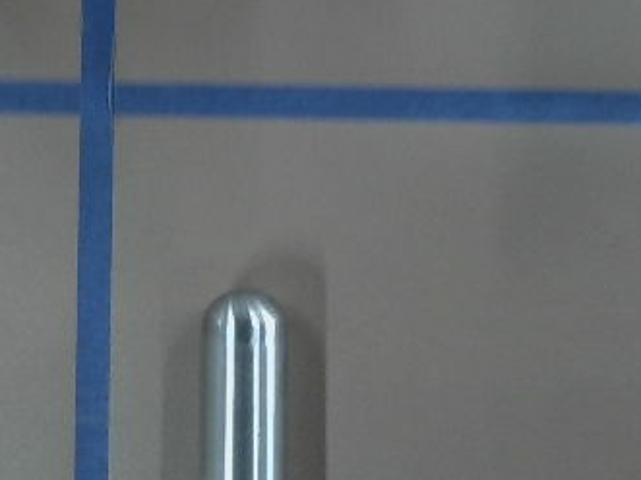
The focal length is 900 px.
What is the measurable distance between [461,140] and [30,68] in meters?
0.128

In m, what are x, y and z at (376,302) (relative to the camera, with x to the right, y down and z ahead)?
(0.017, 0.018, 0.267)

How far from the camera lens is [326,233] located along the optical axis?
26.5 centimetres

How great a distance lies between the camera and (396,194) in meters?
0.265

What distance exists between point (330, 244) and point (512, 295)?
0.056 metres

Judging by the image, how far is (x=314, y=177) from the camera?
0.264m

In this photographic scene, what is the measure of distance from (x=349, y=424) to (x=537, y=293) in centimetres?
6.8

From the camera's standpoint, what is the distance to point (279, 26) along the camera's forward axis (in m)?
0.261

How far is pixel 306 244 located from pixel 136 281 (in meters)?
0.051

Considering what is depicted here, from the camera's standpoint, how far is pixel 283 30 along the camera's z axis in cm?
26.1

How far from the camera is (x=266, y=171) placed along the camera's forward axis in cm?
26.4

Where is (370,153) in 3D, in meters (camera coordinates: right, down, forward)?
(0.015, -0.025, 0.264)

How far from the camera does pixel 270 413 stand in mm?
257

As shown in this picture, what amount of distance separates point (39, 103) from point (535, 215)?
0.149 m

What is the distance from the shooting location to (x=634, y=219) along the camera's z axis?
0.873 ft

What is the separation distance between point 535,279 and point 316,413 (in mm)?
76

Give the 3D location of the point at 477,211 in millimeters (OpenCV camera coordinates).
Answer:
(46, -8, 265)

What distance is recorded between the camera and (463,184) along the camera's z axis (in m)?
0.265
